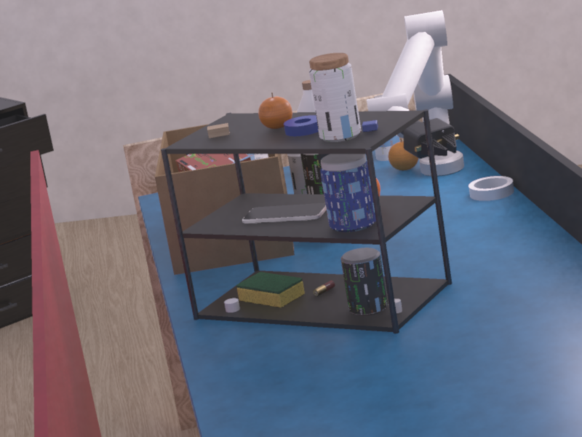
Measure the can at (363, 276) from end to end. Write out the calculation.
Actual span ~ 12.5 cm
Endpoints: (359, 248), (369, 315)
Span in the image = sqrt((369 - 359)**2 + (315 - 248)**2) = 68 px
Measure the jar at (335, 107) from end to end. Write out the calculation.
Actual span ~ 15.5 cm
Endpoints: (327, 54), (341, 140)
Span in the image = sqrt((341 - 327)**2 + (140 - 54)**2) = 87 px
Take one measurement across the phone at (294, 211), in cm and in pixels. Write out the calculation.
Actual span ~ 15.9 cm
Endpoints: (245, 215), (325, 210)
Span in the image = sqrt((325 - 245)**2 + (215 - 210)**2) = 80 px
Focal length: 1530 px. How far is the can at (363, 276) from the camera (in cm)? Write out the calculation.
Distance from the camera = focal length * actual span / span in the image = 1530 * 12.5 / 68 = 281.2 cm
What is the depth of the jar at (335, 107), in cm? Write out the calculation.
Distance from the camera = focal length * actual span / span in the image = 1530 * 15.5 / 87 = 272.6 cm
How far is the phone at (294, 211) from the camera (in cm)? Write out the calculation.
Distance from the camera = focal length * actual span / span in the image = 1530 * 15.9 / 80 = 304.1 cm
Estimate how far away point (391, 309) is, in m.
2.743
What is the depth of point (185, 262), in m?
2.948
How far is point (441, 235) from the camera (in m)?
2.913
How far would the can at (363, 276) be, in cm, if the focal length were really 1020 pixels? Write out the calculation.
Distance from the camera = focal length * actual span / span in the image = 1020 * 12.5 / 68 = 187.5 cm
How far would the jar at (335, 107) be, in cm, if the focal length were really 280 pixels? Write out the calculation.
Distance from the camera = focal length * actual span / span in the image = 280 * 15.5 / 87 = 49.9 cm
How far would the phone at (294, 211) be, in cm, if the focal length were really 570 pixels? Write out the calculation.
Distance from the camera = focal length * actual span / span in the image = 570 * 15.9 / 80 = 113.3 cm
